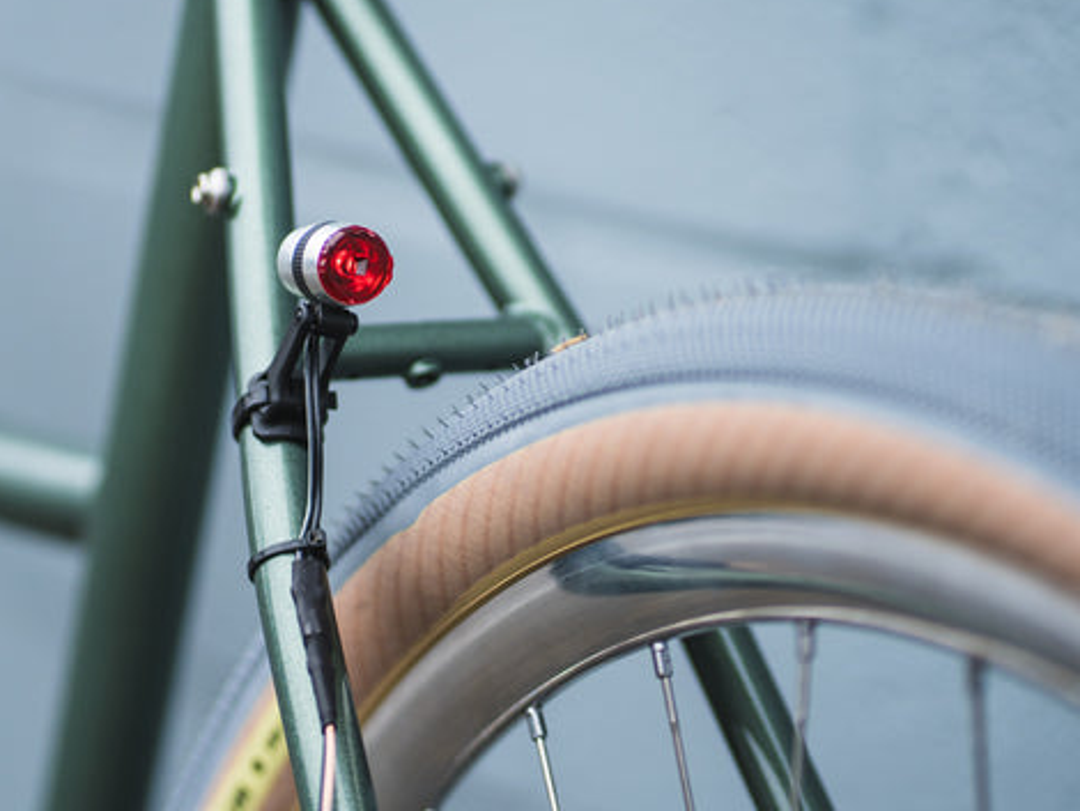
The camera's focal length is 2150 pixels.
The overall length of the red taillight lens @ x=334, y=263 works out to 3.0 cm.
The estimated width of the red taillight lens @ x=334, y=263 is 2.0 cm.
